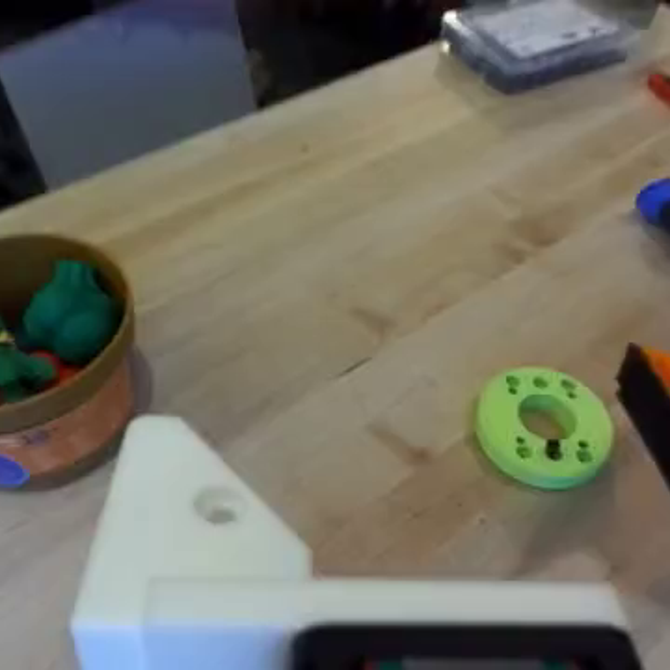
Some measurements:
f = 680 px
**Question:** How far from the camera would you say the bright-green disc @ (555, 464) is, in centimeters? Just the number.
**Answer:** 42.7

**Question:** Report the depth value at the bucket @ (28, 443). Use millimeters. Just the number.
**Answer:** 375

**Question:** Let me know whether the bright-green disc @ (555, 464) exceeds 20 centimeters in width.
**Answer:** no

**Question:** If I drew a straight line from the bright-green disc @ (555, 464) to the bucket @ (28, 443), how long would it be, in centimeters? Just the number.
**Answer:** 31.5

